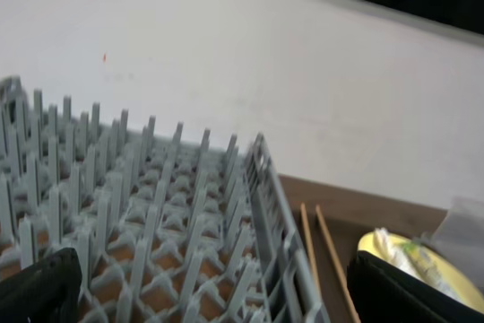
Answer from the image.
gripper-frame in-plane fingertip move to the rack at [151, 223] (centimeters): 8.3 to the left, 16.5 down
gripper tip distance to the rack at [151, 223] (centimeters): 29.6
